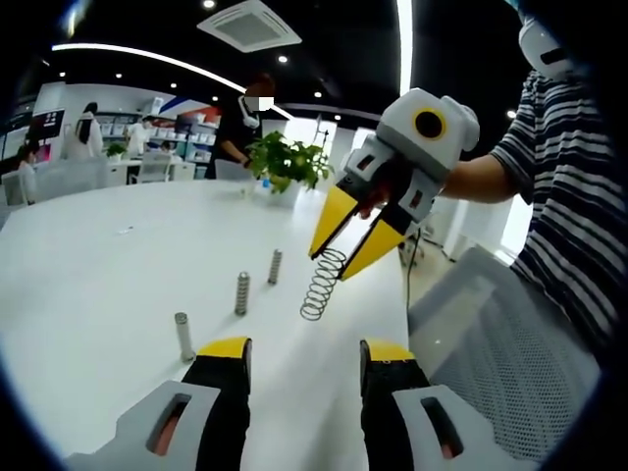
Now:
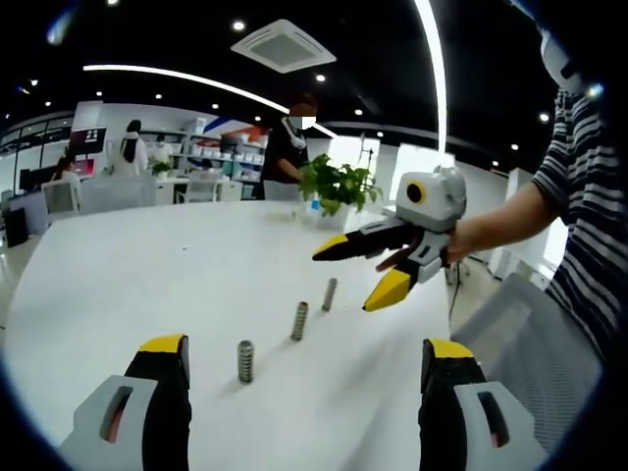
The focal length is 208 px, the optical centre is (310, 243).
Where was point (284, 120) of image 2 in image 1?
[240, 99]
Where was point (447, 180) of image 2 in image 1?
moved
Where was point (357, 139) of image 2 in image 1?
[313, 121]
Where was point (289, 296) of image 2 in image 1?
[234, 271]
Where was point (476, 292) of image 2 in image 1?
[430, 273]
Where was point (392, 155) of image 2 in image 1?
[348, 138]
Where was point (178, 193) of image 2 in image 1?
[131, 176]
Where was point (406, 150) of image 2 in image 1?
[363, 134]
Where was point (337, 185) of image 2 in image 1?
[288, 163]
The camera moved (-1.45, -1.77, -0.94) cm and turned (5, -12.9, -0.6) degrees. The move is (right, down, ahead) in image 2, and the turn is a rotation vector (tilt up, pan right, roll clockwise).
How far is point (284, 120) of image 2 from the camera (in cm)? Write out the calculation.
Match in image 1: (240, 99)
Lens distortion: too large to triangulate
Depth by eye ≈ 129.9 cm
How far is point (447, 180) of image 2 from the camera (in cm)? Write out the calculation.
Match in image 1: it moved, so can't triangulate
Depth by eye ≈ 19.3 cm
